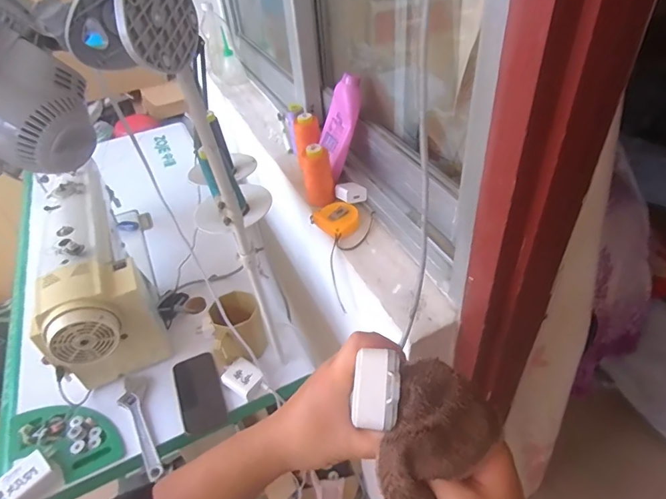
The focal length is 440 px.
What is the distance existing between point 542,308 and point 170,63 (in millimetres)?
528

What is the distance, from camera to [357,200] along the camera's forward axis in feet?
2.531

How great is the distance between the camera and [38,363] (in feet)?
2.788

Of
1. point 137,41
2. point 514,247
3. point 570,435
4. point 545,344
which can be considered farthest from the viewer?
point 570,435

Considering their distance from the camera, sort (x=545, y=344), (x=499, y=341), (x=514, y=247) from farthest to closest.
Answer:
1. (x=545, y=344)
2. (x=499, y=341)
3. (x=514, y=247)

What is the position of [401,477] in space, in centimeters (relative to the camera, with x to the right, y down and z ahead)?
(4.2, 14.0, 27.4)

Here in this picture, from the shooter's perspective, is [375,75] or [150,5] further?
[375,75]

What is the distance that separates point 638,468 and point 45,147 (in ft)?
5.420

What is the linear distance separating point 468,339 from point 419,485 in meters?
0.334

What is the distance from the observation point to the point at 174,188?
1344mm

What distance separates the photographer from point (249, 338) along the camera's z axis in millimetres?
815

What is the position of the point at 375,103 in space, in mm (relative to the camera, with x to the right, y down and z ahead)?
(83, -281, 841)

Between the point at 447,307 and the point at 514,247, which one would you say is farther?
the point at 447,307

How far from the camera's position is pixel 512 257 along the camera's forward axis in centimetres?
47.8

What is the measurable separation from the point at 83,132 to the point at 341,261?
1.338 feet

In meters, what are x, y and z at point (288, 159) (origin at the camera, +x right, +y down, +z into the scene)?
(-0.094, -0.193, 0.948)

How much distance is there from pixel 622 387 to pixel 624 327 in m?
0.383

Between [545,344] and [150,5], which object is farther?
[545,344]

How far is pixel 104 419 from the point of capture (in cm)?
75.3

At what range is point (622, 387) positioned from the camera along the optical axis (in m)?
1.399

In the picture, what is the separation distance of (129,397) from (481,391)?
579 mm

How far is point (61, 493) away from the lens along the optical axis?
67.5 centimetres

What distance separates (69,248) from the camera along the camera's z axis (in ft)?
2.465
